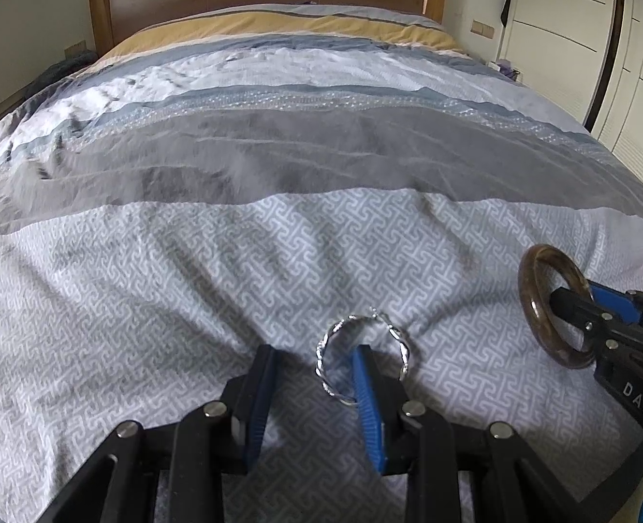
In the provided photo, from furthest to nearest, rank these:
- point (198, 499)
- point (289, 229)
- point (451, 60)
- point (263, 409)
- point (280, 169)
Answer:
point (451, 60) → point (280, 169) → point (289, 229) → point (263, 409) → point (198, 499)

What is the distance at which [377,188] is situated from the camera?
160 millimetres

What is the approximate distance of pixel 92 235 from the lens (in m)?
0.126

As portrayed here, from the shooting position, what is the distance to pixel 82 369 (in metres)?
0.083

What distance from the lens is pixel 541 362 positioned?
3.80 inches

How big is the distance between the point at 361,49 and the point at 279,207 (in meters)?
0.652

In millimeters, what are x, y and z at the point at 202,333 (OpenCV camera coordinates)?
(-44, 26, 100)

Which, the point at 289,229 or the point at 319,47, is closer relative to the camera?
the point at 289,229

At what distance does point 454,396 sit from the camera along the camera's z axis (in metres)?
0.090

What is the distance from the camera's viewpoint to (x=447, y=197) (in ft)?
0.533

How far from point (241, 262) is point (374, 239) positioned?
0.198ft

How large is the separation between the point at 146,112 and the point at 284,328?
1.005ft

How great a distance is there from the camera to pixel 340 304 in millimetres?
113

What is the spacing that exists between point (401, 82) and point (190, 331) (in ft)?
1.346

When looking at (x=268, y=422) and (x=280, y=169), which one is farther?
(x=280, y=169)

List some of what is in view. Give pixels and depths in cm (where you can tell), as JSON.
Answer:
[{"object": "bed cover", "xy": [270, 250], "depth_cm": 12.7}, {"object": "twisted silver bracelet", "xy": [361, 362]}, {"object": "bangle", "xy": [549, 308]}]

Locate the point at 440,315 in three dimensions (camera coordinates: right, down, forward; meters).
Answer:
(0.047, 0.021, 0.111)

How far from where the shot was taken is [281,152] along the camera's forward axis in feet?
0.602
